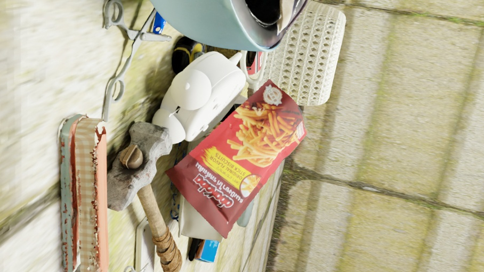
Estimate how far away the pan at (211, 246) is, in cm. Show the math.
Endpoints: (239, 105), (200, 261)
Actual size ~ 31.4 cm
Size in pixels = sqrt((239 - 200)**2 + (261 - 105)**2) = 161 px
Focal length ~ 490 px
Distance from the camera = focal length * actual size / size in pixels = 490 * 31.4 / 161 = 95.6 cm
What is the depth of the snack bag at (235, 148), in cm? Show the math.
Endpoints: (194, 207), (298, 106)
Actual size ~ 21.2 cm
Size in pixels = sqrt((298 - 194)**2 + (207 - 106)**2) = 145 px
Distance from the camera = focal length * actual size / size in pixels = 490 * 21.2 / 145 = 71.6 cm
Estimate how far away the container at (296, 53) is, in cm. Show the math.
Endpoints: (323, 3), (298, 104)
Actual size ~ 17.7 cm
Size in pixels = sqrt((323 - 298)**2 + (104 - 3)**2) = 104 px
Distance from the camera = focal length * actual size / size in pixels = 490 * 17.7 / 104 = 83.4 cm
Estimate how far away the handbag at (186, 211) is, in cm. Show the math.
Endpoints: (191, 141), (210, 240)
Actual size ~ 17.0 cm
Size in pixels = sqrt((210 - 191)**2 + (240 - 141)**2) = 101 px
Distance from the camera = focal length * actual size / size in pixels = 490 * 17.0 / 101 = 82.5 cm
